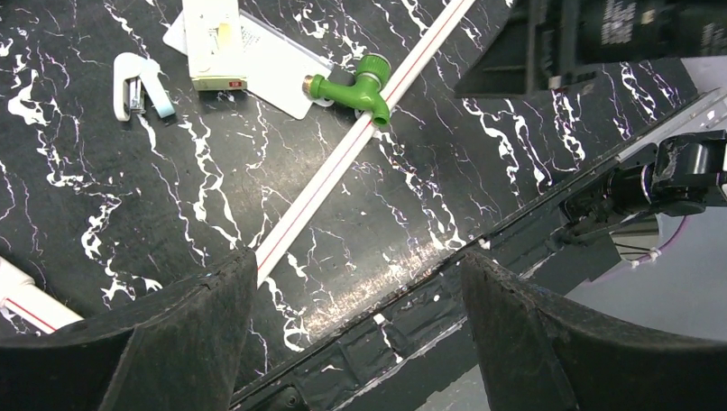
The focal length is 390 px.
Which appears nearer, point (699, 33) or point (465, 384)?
point (699, 33)

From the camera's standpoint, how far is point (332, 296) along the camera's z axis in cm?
43.4

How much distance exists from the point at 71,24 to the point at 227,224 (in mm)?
262

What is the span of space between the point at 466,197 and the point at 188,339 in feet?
1.438

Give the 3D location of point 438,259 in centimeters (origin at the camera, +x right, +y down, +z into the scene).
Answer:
(9.1, 6.5, 47.2)

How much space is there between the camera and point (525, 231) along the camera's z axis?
509 mm

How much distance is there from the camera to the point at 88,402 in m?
0.060

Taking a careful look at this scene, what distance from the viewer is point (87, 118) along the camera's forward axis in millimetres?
395

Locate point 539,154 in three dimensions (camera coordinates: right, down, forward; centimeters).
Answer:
(24.0, -6.9, 52.9)

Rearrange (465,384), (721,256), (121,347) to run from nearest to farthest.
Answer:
(121,347) < (465,384) < (721,256)

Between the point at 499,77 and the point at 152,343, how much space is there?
1.040 ft

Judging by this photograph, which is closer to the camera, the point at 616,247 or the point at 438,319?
the point at 438,319

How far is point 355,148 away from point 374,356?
0.237 m

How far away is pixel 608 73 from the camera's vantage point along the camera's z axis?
58.0 cm

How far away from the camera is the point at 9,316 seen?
35.6cm

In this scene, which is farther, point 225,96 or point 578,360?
point 225,96

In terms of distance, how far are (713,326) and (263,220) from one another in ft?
2.192

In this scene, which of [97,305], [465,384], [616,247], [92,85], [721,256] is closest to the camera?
[97,305]

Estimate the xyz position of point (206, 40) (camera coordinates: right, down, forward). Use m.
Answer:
(-0.159, -0.167, 0.394)

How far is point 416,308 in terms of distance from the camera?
1.502 ft

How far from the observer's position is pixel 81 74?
0.400 m

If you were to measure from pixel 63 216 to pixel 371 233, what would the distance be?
31.4 cm

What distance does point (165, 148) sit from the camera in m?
0.410
